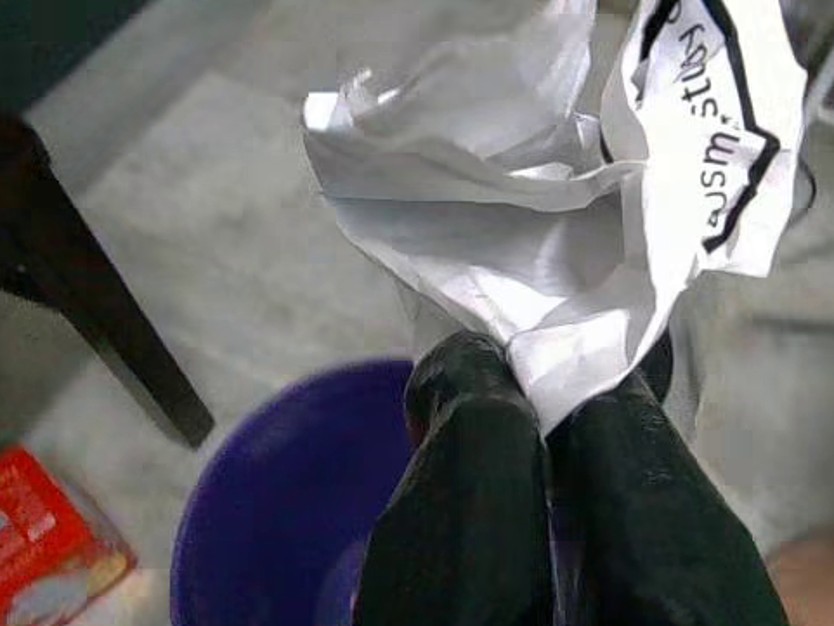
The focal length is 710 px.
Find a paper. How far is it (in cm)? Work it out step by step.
Pixel: (547, 226)
Edges: (400, 280), (786, 40)
Size in pixels = sqrt((786 - 400)^2 + (280 - 40)^2) = 455 px
True size ≈ 6.6 cm
Distance = focal length * true size / size in pixels = 710 * 6.6 / 455 = 10.3 cm
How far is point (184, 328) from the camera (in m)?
0.83
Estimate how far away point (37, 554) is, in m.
0.58
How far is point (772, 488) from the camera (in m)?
0.79
